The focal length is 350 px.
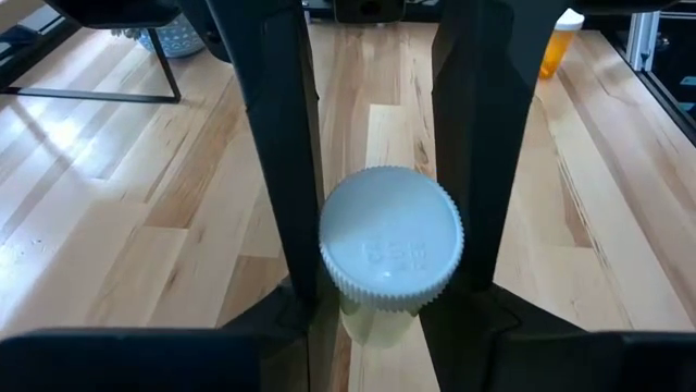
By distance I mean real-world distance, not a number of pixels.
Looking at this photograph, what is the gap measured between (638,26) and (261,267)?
52.7cm

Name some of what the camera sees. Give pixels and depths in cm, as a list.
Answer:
- white cap (390,233): 6.8 cm

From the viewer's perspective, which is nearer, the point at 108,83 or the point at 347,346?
the point at 347,346

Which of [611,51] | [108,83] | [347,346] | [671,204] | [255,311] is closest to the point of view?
[255,311]

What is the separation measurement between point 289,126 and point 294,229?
0.021 m

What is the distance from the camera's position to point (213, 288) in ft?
0.809

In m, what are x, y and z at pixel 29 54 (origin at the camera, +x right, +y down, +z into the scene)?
(-0.396, -0.178, 0.432)

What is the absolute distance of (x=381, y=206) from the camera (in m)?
0.071

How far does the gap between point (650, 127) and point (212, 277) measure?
44.3 centimetres

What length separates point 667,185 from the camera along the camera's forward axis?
1.012ft

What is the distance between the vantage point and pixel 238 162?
324 millimetres

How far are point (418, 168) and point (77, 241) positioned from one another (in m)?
0.284

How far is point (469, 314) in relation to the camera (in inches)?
2.64

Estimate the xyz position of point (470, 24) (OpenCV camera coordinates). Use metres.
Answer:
(0.024, -0.034, 0.069)

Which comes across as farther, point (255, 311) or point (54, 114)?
point (54, 114)

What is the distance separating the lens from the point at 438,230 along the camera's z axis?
0.223 feet

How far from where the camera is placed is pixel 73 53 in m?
0.448

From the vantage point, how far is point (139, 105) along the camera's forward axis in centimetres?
38.0
